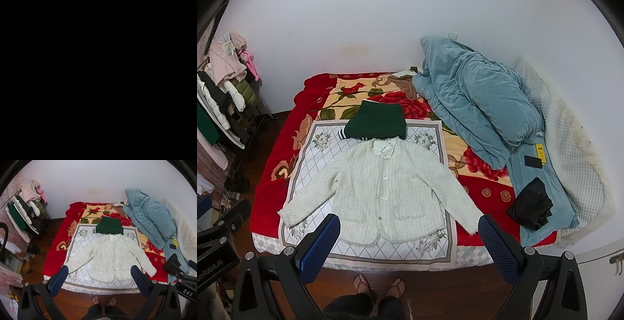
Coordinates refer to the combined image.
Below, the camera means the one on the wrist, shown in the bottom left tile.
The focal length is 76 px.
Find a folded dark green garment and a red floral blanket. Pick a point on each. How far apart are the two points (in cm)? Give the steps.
Folded dark green garment: pixel (109, 226), depth ≈ 81.6 cm
Red floral blanket: pixel (57, 236), depth ≈ 83.9 cm
Difference in the image plane ≈ 62.9 cm
Depth difference = 83.9 - 81.6 = 2.3 cm
Distance = sqrt(difference in the image plane^2 + depth difference^2) = sqrt(62.9^2 + 2.3^2) = 62.9 cm
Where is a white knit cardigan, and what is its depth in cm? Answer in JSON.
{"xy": [111, 257], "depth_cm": 64.1}
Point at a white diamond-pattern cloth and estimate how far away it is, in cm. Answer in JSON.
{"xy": [80, 248], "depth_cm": 73.5}
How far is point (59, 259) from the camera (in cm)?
69.6
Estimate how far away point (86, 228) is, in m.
0.882
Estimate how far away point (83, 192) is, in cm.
105.5
